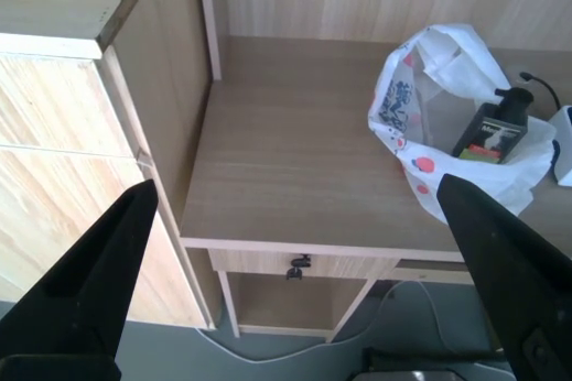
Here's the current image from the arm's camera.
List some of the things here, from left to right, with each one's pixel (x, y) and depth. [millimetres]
wooden drawer cabinet: [258, 292]; 1062 mm
white plastic bag: [428, 91]; 635 mm
black bottle: [495, 130]; 496 mm

